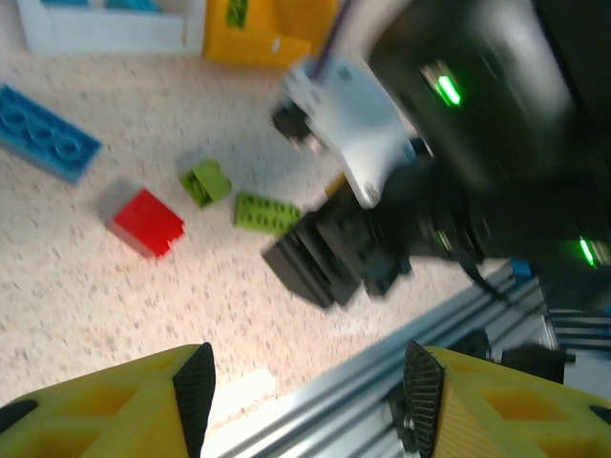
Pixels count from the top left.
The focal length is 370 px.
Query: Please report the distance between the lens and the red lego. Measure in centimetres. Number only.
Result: 25.5
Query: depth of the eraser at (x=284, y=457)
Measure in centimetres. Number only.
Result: No eraser in this image.
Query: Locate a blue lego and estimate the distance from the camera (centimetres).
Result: (x=48, y=143), 23.7 cm
